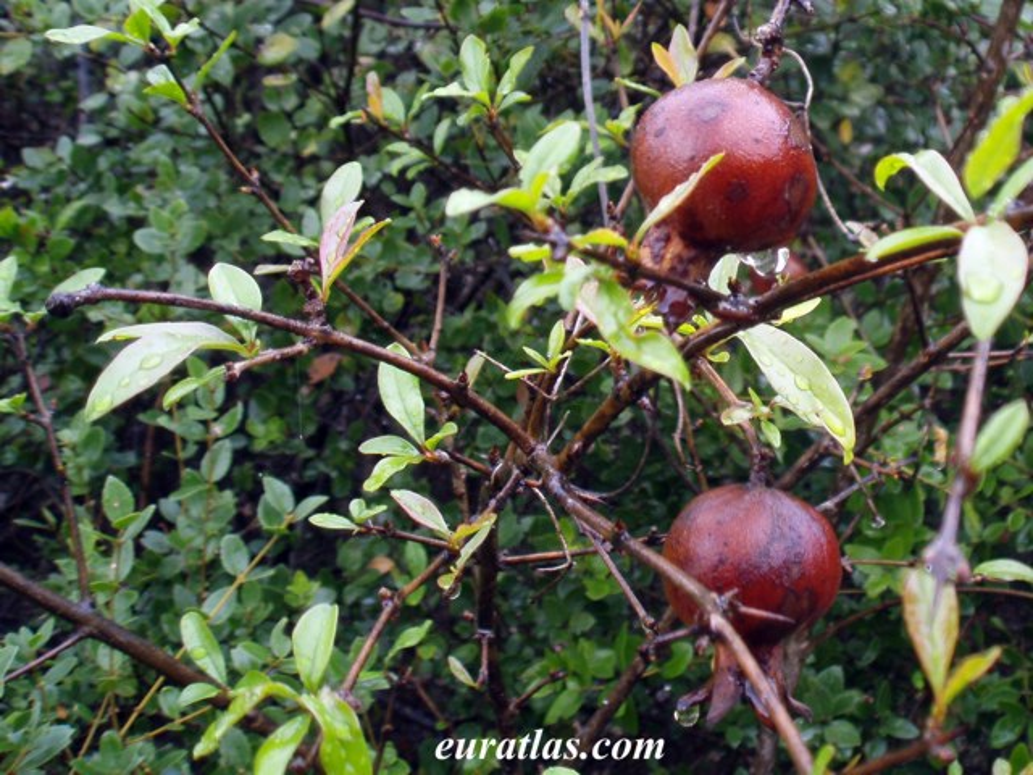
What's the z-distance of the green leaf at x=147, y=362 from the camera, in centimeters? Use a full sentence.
From the lens, the green leaf at x=147, y=362 is about 52.6 centimeters away.
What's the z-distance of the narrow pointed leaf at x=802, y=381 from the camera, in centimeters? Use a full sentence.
From the lens, the narrow pointed leaf at x=802, y=381 is about 54.4 centimeters away.
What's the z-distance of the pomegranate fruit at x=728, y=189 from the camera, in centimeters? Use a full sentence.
From the lens, the pomegranate fruit at x=728, y=189 is about 52.9 centimeters away.
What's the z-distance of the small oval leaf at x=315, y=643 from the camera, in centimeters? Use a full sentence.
From the lens, the small oval leaf at x=315, y=643 is about 54.0 centimeters away.
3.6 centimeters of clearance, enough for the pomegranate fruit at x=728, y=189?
No.
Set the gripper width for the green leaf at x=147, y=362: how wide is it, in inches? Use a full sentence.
The physical width of the green leaf at x=147, y=362 comes out to 0.8 inches.
